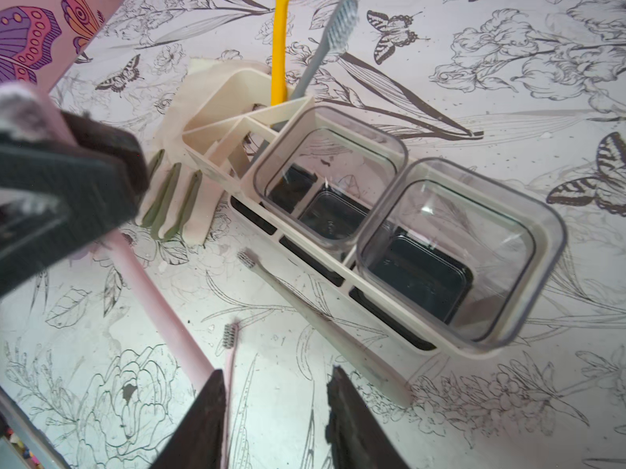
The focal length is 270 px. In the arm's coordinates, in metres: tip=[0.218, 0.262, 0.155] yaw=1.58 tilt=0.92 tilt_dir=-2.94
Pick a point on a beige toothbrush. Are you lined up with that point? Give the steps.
Beige toothbrush: pixel (382, 375)
Spot straight below the gripper: (319, 374)
Error right in the image ≈ 0.048 m
Error up in the image ≈ 0.001 m
Image right, in the arm's axes = (cos(yaw), sin(yaw)) = (cos(1.58), sin(1.58)) = (-0.009, 1.000)
Image up, in the arm's axes = (-sin(yaw), cos(yaw)) = (-1.000, -0.009)
Move = error right × image right + error up × image up = 0.048 × (-0.009, 1.000) + 0.001 × (-1.000, -0.009) = (-0.001, 0.048) m
Target = tip + move = (0.218, 0.262) + (-0.001, 0.048) = (0.217, 0.310) m
Distance to move = √((-0.001)² + 0.048²) = 0.048 m
Lined up (within 0.02 m)? 0.048 ≥ 0.02, so no
